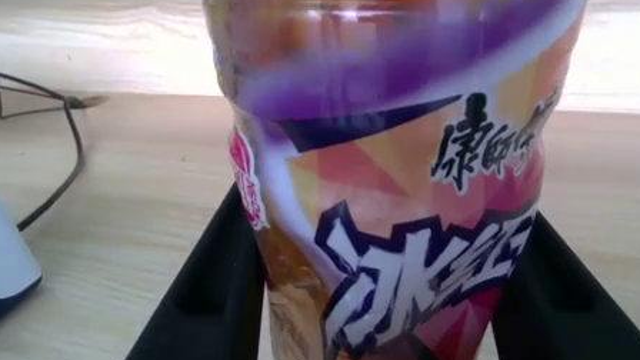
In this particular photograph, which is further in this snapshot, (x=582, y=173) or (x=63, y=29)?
(x=63, y=29)

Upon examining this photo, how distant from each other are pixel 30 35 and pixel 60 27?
58 millimetres

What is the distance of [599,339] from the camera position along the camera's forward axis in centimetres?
7.3

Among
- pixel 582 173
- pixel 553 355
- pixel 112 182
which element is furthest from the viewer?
pixel 112 182

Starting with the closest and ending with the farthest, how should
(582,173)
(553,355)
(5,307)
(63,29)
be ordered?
(553,355)
(5,307)
(582,173)
(63,29)

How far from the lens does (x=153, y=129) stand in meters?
0.504

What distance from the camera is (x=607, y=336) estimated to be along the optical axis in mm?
74

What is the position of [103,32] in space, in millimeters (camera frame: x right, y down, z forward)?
(-273, -186, 603)

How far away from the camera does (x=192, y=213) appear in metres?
0.346

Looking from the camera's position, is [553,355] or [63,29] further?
[63,29]

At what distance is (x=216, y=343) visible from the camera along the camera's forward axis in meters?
0.076

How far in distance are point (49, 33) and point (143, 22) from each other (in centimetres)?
15.8

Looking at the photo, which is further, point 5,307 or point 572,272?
point 5,307

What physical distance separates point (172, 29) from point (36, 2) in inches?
7.87

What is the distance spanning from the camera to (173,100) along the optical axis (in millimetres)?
583

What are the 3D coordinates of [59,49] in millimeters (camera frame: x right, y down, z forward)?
(-350, -175, 642)

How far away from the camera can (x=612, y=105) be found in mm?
416

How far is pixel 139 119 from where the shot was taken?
1.753ft

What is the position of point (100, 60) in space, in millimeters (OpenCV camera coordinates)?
(-288, -156, 626)

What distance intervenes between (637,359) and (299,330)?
0.058m

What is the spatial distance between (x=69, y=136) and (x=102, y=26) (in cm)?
17.2

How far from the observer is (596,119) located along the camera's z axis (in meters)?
0.413

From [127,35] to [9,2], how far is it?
181 mm
